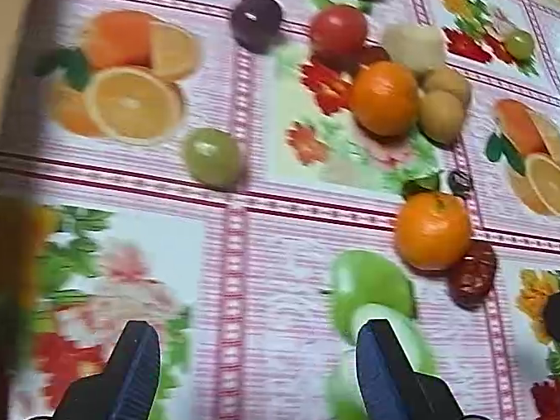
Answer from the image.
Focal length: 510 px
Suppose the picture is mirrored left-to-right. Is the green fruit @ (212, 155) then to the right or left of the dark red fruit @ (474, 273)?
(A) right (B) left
A
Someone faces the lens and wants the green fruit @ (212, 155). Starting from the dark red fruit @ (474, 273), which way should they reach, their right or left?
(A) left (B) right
B
